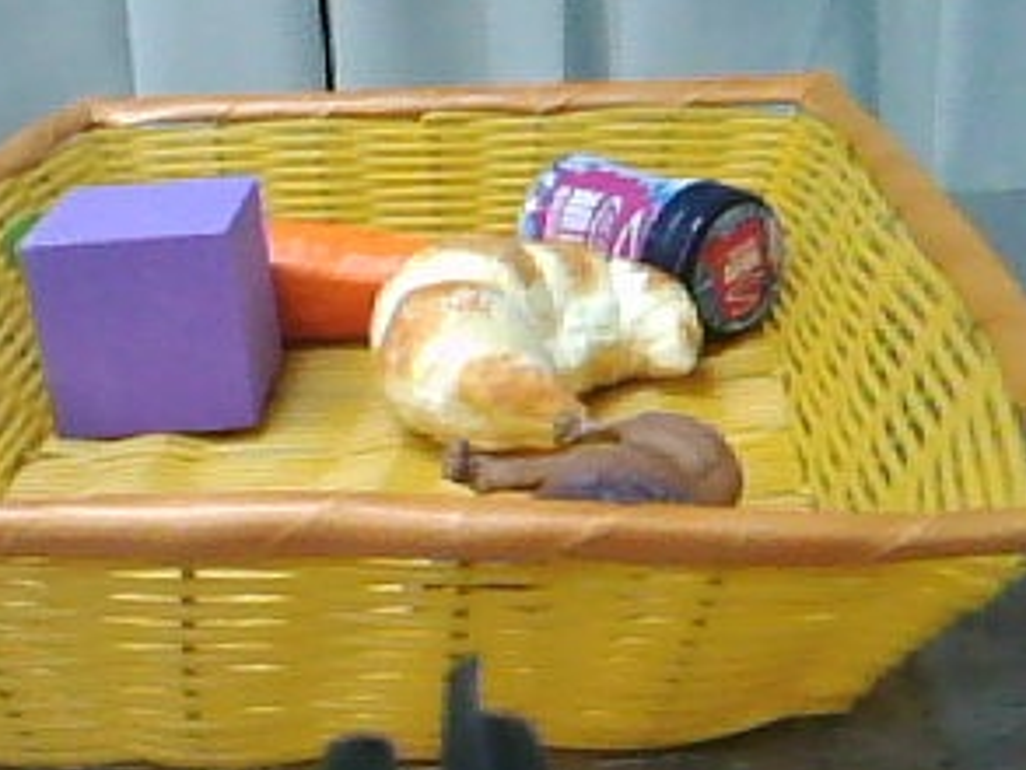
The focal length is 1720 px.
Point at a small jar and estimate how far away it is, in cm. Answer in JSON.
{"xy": [712, 236], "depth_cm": 51.6}
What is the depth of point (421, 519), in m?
0.268
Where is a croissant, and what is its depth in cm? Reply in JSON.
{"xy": [495, 327], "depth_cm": 45.9}
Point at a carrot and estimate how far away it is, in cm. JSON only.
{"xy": [330, 264], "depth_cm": 54.6}
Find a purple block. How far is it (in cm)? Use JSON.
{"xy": [152, 274], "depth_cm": 47.7}
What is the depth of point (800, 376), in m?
0.491
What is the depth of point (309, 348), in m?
0.563
